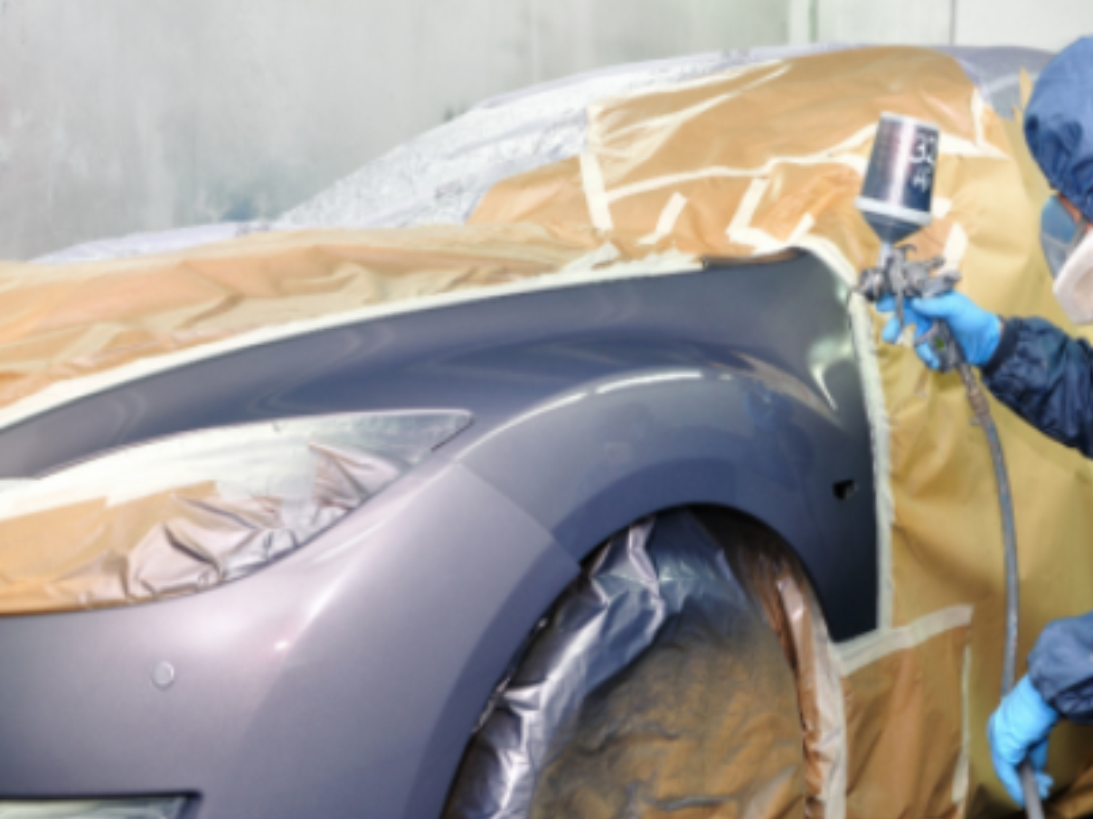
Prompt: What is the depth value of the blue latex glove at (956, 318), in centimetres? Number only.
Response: 220.2

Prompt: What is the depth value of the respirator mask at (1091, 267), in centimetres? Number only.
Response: 202.3

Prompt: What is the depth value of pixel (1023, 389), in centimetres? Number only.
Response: 227.6

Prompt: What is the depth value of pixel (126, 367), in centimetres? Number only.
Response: 175.4

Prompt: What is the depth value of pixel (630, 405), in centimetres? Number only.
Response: 181.9

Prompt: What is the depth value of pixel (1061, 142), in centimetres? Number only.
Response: 203.7

